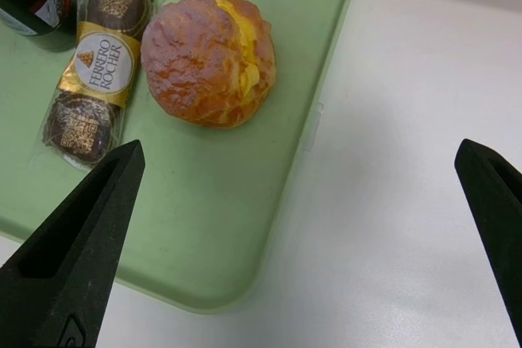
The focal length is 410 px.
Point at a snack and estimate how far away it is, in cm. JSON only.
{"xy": [207, 45], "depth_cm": 20.6}
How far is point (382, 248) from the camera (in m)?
0.235
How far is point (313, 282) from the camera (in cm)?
23.8
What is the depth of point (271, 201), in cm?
24.7
